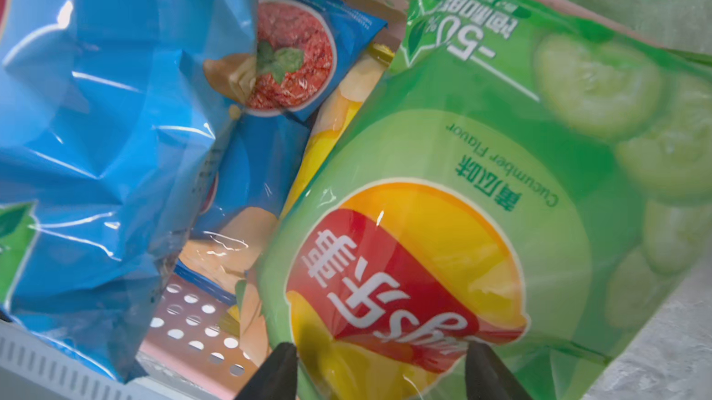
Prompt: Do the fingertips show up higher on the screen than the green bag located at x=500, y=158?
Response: No.

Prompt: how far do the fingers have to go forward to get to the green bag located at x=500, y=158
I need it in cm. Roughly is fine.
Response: That'd be 3 centimeters.

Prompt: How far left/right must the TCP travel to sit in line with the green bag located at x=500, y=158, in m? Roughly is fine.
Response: From here, 0.04 meters to the right.

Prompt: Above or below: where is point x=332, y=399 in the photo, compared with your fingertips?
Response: In the photo, point x=332, y=399 is below the fingertips.

